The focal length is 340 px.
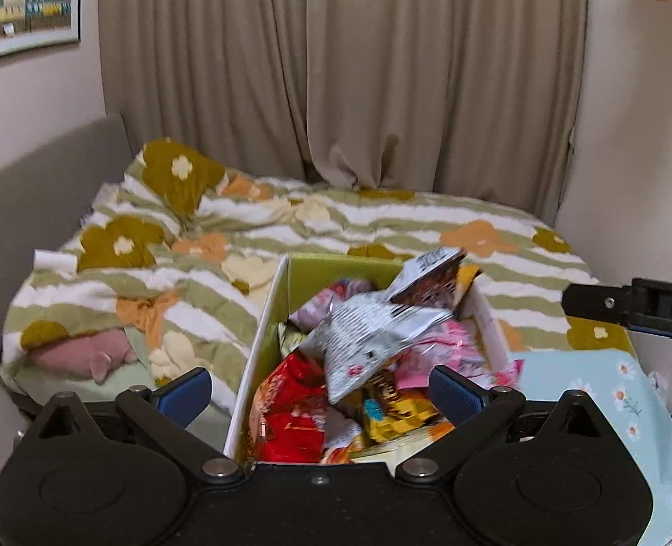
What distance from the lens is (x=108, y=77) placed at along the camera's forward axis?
1.07 meters

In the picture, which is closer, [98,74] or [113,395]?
[113,395]

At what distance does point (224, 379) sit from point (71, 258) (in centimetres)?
56.3

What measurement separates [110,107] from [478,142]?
166.6cm

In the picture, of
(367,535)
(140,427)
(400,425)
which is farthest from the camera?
(400,425)

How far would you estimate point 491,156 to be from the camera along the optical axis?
1.33 m

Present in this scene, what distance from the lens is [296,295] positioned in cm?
42.7

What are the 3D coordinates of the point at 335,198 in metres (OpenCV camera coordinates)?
(0.000, -0.268, 1.203)

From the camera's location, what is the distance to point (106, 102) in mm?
1136

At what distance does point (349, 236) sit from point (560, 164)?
1091mm

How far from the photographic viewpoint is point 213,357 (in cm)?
61.9

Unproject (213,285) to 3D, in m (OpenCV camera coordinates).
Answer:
(-0.283, 0.027, 0.745)

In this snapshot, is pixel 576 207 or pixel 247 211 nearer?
pixel 247 211

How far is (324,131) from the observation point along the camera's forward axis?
122.5cm

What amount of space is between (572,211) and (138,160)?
1.78m

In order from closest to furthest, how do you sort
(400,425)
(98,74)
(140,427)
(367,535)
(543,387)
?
(367,535)
(140,427)
(400,425)
(543,387)
(98,74)

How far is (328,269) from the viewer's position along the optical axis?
0.42 m

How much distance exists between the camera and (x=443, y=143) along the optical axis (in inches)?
54.45

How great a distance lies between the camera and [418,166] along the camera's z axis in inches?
54.16

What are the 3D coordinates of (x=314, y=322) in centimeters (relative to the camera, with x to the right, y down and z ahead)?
(-2.2, 5.2, 34.9)

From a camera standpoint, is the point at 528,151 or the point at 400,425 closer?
the point at 400,425

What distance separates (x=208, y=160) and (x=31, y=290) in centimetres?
72.6

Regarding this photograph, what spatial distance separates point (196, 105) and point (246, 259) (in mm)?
837
